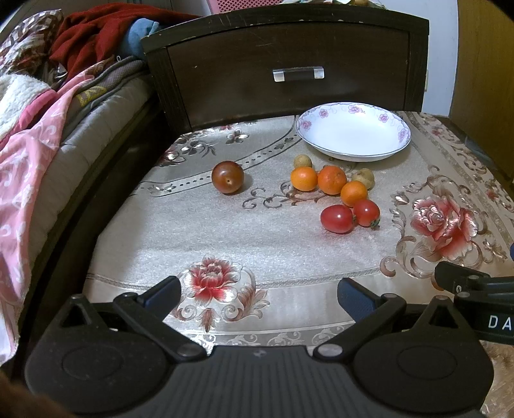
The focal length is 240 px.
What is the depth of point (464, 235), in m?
0.200
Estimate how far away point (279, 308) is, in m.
0.199
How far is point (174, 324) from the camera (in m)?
0.196
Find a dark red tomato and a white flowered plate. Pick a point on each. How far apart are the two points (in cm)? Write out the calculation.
Dark red tomato: pixel (336, 218), depth: about 23.2 cm
White flowered plate: pixel (349, 131), depth: about 36.2 cm
Difference in the image plane: about 16.6 cm
Depth difference = 36.2 - 23.2 = 13.0 cm
Total distance = sqrt(difference in the image plane^2 + depth difference^2) = sqrt(16.6^2 + 13.0^2) = 21.1 cm
